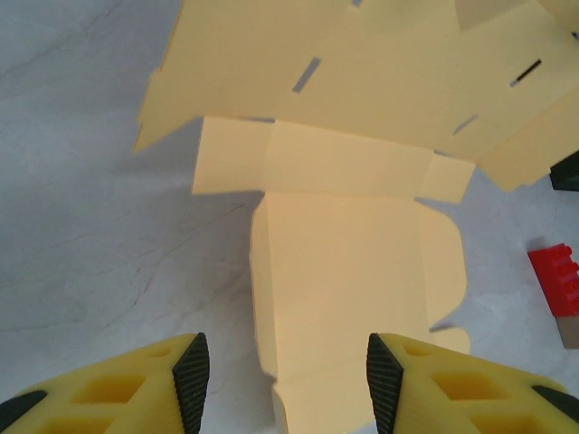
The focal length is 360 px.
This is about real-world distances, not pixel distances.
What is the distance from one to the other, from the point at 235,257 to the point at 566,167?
0.39 meters

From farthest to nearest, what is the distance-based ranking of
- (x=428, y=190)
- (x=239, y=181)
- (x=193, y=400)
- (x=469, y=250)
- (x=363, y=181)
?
(x=469, y=250) > (x=428, y=190) > (x=363, y=181) > (x=239, y=181) > (x=193, y=400)

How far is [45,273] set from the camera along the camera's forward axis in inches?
7.23

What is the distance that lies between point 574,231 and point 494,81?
28.0 centimetres

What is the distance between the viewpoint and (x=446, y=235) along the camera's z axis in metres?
0.30

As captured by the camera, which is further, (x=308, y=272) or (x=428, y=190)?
(x=428, y=190)

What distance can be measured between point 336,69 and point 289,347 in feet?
0.49

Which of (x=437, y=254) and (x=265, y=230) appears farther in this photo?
(x=437, y=254)

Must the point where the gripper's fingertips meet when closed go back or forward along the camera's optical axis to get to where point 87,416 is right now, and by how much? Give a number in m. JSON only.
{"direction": "back", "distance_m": 0.036}

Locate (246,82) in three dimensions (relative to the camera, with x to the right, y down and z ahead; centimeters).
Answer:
(-1.6, -5.9, 15.3)

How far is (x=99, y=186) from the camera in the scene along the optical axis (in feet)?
0.68

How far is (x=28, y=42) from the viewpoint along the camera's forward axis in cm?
21.4

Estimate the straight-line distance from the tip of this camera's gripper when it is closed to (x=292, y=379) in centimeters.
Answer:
11.6

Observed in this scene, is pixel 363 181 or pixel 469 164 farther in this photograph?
pixel 469 164

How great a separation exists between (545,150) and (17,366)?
349 millimetres

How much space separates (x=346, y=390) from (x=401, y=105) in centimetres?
17.2

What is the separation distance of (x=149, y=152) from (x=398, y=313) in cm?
20.0

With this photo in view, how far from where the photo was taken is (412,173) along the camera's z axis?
25.9cm

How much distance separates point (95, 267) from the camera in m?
0.19

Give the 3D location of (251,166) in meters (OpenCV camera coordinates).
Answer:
(-0.017, -0.026, 0.182)

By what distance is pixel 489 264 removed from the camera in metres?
0.32

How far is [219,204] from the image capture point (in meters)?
0.23

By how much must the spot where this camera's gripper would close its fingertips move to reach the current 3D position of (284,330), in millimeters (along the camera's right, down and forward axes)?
(-1, 28, 106)

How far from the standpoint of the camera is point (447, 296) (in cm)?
28.4

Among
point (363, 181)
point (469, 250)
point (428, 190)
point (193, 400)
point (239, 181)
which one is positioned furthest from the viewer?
point (469, 250)

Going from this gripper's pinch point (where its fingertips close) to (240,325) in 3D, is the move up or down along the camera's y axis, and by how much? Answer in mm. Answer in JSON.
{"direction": "down", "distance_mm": 30}

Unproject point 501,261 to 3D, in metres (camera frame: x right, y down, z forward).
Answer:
(0.202, 0.041, 0.328)
